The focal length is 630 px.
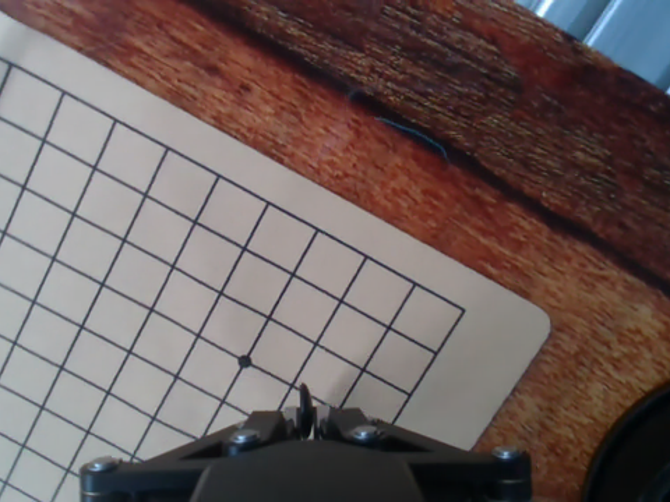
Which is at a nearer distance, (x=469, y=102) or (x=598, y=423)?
(x=469, y=102)

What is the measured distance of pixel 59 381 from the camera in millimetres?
285

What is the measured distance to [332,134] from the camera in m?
0.257

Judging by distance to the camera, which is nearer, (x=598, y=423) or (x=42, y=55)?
(x=42, y=55)

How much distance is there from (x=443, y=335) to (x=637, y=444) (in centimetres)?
8.5

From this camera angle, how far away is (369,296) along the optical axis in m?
0.271

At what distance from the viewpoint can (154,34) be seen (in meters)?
0.251

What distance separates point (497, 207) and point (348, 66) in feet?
0.274

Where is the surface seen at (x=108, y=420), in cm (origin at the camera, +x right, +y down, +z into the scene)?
(-10.4, 7.8, 28.8)

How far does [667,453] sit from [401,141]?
0.501 ft

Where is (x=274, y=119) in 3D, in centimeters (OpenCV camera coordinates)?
(-2.5, -5.4, 25.7)

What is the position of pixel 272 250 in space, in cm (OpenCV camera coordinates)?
(-2.7, 0.0, 26.8)

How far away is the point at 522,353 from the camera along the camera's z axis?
0.894 ft

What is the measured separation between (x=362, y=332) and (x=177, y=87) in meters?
0.129

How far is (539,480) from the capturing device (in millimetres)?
286

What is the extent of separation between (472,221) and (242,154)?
0.099 m

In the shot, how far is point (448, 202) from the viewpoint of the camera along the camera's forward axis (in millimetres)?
261

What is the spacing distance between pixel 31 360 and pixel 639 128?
0.277m

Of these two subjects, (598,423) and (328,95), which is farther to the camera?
(598,423)

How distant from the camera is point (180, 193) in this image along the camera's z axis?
0.264 meters

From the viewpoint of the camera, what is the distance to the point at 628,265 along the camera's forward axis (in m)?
0.264
